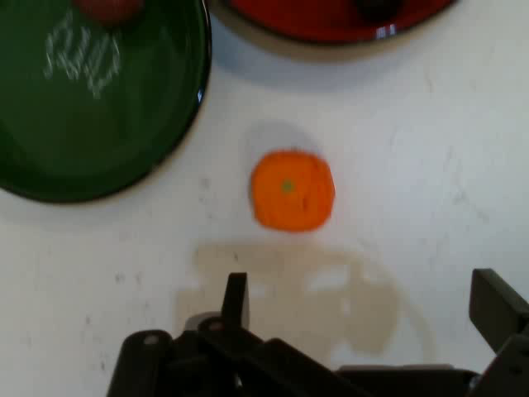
[request] If a person described the red ball as being to the left of the orange fruit located at column 293, row 185 here, did they make an error? Format: JSON
[reply] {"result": "no"}
[request] Which side of centre, left or right, is the only one the red ball is present in? Format: JSON
[reply] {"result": "left"}
